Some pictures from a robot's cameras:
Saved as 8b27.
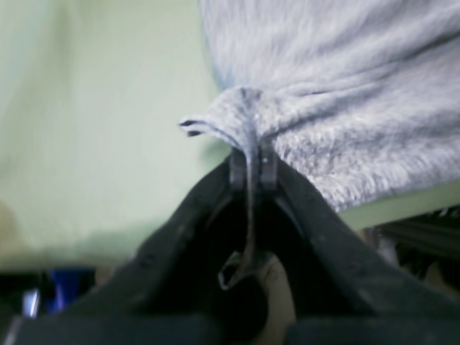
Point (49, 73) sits 20.2 cm from the camera.
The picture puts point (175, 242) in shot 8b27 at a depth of 6.9 cm.
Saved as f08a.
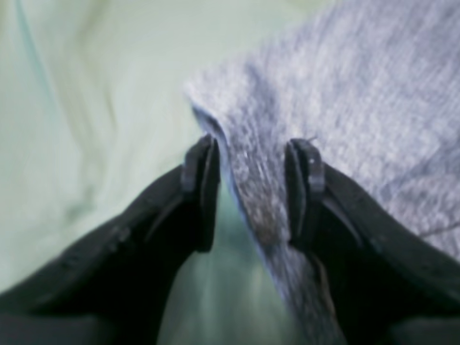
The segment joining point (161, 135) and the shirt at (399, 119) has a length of 12.1 cm.
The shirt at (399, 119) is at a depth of 10.9 cm.
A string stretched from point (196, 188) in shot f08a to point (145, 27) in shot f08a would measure 13.4 cm.
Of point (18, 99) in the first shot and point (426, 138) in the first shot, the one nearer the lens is point (426, 138) in the first shot.
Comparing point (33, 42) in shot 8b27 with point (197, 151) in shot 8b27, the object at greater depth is point (33, 42) in shot 8b27.
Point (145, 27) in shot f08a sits 16.8 cm from the camera.
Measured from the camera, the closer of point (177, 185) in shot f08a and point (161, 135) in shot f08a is point (177, 185) in shot f08a.
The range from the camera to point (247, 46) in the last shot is 14.8 cm.
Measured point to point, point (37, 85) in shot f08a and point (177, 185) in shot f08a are 15.3 cm apart.
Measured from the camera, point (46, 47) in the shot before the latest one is 20.5 cm away.
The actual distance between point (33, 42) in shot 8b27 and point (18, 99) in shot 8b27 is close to 4.4 cm.
